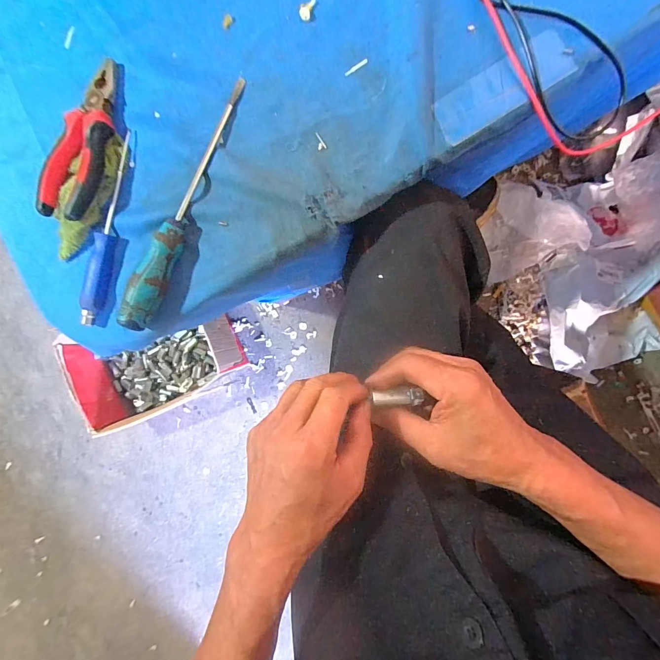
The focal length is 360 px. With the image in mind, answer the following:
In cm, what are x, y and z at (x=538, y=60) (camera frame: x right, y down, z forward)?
(17.3, -22.3, 29.8)

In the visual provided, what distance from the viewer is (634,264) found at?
0.80 meters

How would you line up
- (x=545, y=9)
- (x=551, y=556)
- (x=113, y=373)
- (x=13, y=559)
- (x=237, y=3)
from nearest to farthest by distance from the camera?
(x=551, y=556) < (x=545, y=9) < (x=237, y=3) < (x=113, y=373) < (x=13, y=559)

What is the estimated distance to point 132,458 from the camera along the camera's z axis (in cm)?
107.3

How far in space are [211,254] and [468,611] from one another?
34.1 centimetres

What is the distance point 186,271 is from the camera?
0.35 meters

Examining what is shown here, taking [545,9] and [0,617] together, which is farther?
[0,617]

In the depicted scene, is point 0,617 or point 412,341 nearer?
point 412,341

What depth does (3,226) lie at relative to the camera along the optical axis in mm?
371

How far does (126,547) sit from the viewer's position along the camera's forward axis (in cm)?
107.1

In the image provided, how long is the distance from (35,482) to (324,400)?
4.366ft

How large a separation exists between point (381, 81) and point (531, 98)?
0.414 feet

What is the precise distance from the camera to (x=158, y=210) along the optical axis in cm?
35.2

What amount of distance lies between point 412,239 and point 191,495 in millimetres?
1035

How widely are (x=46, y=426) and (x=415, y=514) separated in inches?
50.11

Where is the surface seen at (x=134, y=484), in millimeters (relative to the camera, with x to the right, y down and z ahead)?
(-584, 463, 1076)

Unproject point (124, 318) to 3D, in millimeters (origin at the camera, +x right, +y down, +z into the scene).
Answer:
(-187, -10, 326)

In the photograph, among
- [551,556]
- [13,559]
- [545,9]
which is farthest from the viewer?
[13,559]

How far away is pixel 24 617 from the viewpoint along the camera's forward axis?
45.24 inches

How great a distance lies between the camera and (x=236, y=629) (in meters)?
0.25

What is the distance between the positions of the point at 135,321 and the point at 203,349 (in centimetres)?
66.7

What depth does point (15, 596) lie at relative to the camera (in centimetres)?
112.0

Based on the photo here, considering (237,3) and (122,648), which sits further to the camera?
(122,648)
